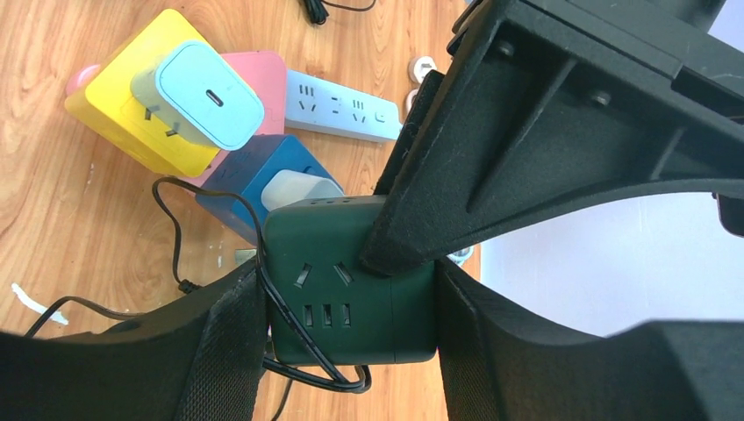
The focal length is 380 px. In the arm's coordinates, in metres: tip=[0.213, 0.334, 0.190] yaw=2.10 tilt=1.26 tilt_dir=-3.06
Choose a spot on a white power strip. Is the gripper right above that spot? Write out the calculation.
White power strip: pixel (329, 109)
Spot straight below the gripper: (155, 261)
Offset right in the image: about 0.128 m
Offset up in the image: about 0.144 m
Image right, in the arm's axes = (cos(yaw), sin(yaw)) = (cos(2.10), sin(2.10)) = (-0.505, 0.863)
Image up, in the arm's axes = (-sin(yaw), cos(yaw)) = (-0.863, -0.505)
Move = offset right * image right + offset up * image up = 0.128 * (-0.505, 0.863) + 0.144 * (-0.863, -0.505) = (-0.189, 0.038) m
Goal = tip + move = (0.213, 0.334) + (-0.189, 0.038) = (0.024, 0.372) m
Distance to move = sqrt((-0.189)^2 + 0.038^2) = 0.193 m
Lined up (within 0.02 m)? 0.193 >= 0.02, so no
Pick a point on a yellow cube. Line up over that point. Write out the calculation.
Yellow cube: pixel (104, 105)
Spot straight below the gripper: (155, 261)
Offset right in the image: about -0.064 m
Offset up in the image: about 0.064 m
Image right, in the arm's axes = (cos(yaw), sin(yaw)) = (cos(2.10), sin(2.10)) = (-0.505, 0.863)
Image up, in the arm's axes = (-sin(yaw), cos(yaw)) = (-0.863, -0.505)
Move = offset right * image right + offset up * image up = -0.064 * (-0.505, 0.863) + 0.064 * (-0.863, -0.505) = (-0.023, -0.088) m
Goal = tip + move = (0.213, 0.334) + (-0.023, -0.088) = (0.190, 0.246) m
Distance to move = sqrt((-0.023)^2 + (-0.088)^2) = 0.091 m
Lined up already (within 0.02 m)? 0.091 >= 0.02, so no
